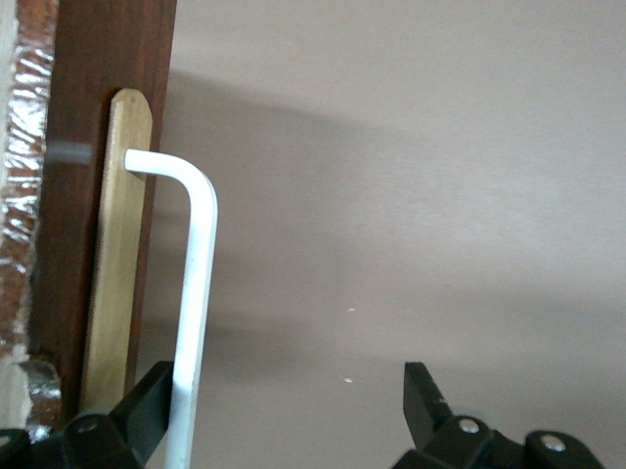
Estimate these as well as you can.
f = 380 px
In the wrist view, how should the gripper be shifted to sit in line with the handle bar near (196,292) in cm? Return JSON. Positive means left and up.
Answer: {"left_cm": 3.0, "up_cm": 4.7}
